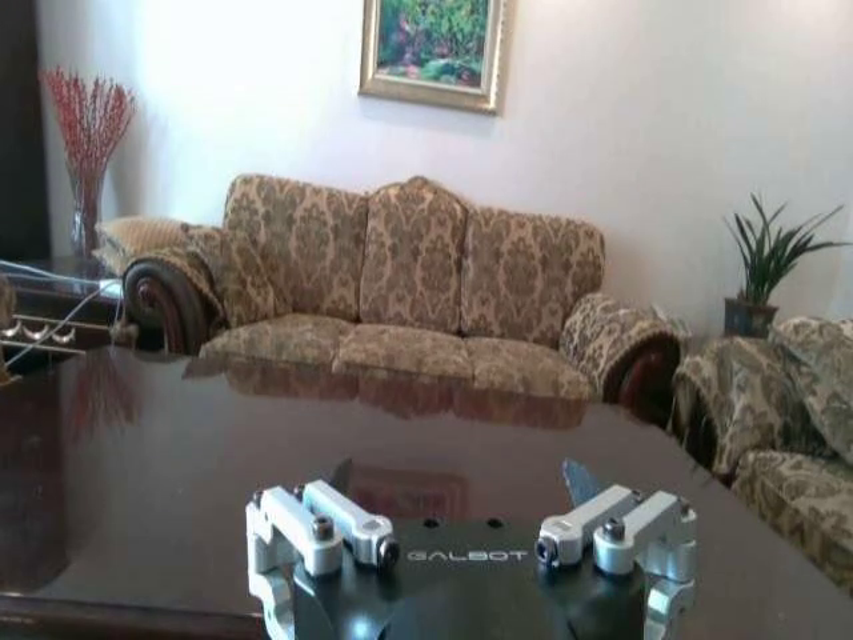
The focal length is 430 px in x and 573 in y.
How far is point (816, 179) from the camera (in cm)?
261.6
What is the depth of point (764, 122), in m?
2.568
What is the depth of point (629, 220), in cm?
262.6
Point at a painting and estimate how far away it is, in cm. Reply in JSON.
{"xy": [431, 52], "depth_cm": 249.1}
